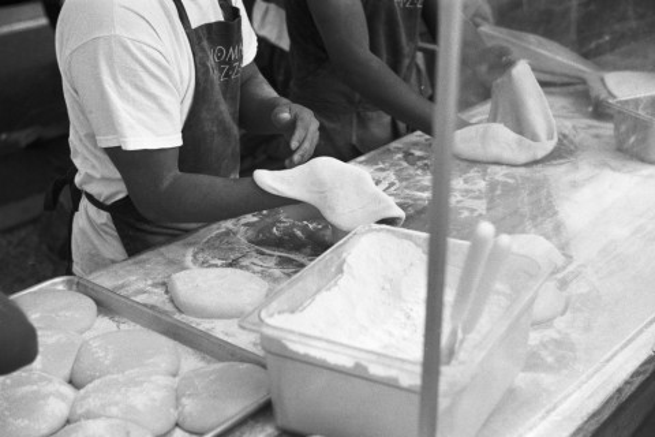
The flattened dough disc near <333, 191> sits 1.86 meters from the camera.
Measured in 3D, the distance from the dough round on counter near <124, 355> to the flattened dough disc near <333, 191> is 0.39 meters.
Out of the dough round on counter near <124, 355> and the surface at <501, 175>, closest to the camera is the dough round on counter near <124, 355>.
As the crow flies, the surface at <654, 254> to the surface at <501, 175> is 0.34 meters.
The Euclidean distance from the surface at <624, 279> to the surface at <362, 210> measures 0.38 meters.
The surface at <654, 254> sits 1.89 meters from the camera.
